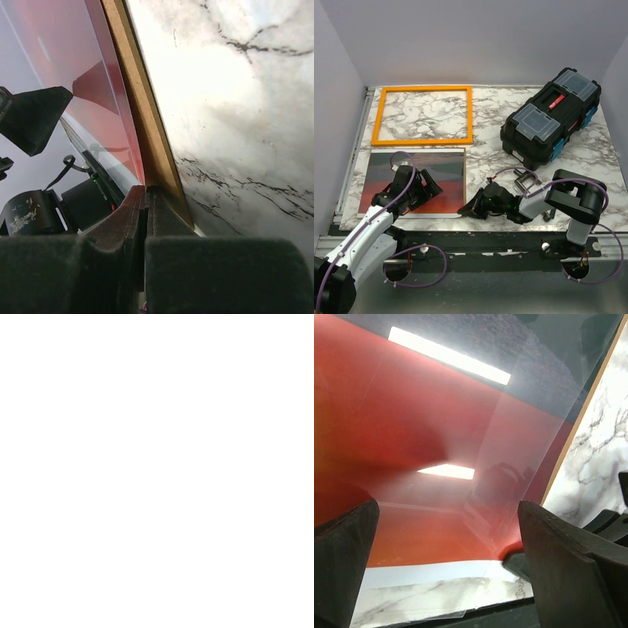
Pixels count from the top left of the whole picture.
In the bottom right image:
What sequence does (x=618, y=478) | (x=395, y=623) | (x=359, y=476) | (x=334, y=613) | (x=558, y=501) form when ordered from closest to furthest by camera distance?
1. (x=334, y=613)
2. (x=359, y=476)
3. (x=395, y=623)
4. (x=558, y=501)
5. (x=618, y=478)

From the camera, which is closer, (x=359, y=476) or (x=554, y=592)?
(x=554, y=592)

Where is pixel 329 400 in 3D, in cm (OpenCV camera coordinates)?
(-6.6, -3.3, 12.1)

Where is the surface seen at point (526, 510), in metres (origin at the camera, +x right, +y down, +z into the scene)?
(0.028, 0.020, 0.134)

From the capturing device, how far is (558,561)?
0.093 meters

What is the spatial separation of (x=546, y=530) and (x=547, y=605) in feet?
0.100

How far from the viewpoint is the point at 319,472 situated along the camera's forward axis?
0.130m

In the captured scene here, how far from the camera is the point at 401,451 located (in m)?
0.150

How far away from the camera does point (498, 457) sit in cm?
19.3

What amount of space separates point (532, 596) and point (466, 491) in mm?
197

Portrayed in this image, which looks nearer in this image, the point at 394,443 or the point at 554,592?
the point at 554,592

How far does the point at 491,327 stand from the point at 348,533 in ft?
0.434

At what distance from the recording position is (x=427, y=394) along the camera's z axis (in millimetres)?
145

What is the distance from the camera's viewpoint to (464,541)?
0.208 metres

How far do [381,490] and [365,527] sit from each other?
0.030 meters

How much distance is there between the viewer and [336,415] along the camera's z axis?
12.4 cm

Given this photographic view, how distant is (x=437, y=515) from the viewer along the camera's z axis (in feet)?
0.602

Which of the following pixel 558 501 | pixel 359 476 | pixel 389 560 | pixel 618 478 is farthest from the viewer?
pixel 618 478

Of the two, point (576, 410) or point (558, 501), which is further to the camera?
point (558, 501)

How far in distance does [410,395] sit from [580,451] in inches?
6.92

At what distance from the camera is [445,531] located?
193 millimetres

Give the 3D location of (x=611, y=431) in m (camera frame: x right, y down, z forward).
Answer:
(0.141, -0.040, 0.268)
